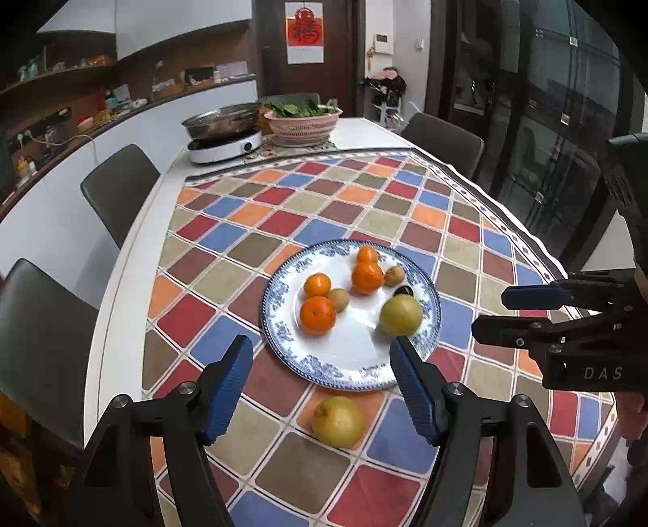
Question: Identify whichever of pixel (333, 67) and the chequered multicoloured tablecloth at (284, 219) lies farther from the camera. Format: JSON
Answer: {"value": "pixel (333, 67)"}

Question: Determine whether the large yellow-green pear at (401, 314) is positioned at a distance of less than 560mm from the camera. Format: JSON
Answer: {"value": true}

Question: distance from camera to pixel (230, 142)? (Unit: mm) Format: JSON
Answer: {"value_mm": 609}

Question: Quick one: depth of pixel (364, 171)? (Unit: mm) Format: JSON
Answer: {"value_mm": 568}

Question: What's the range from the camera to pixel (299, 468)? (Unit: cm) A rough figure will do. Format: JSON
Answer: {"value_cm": 18}

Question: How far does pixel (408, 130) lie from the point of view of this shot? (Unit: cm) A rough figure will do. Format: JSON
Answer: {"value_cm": 81}

